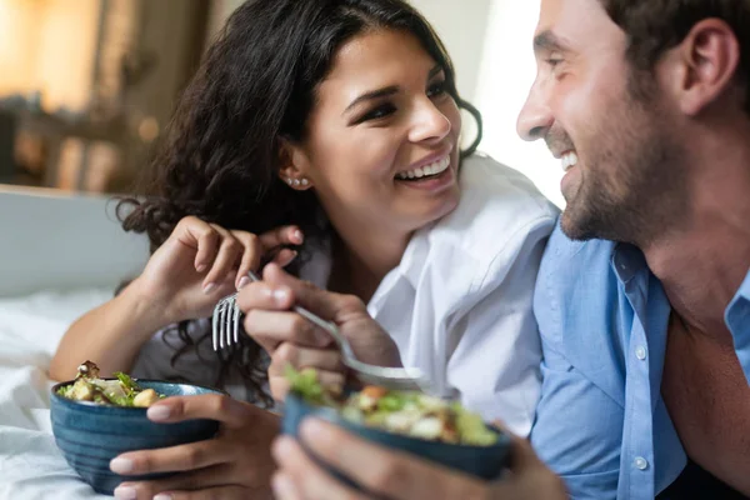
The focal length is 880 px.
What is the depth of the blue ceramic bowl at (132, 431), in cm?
94.7
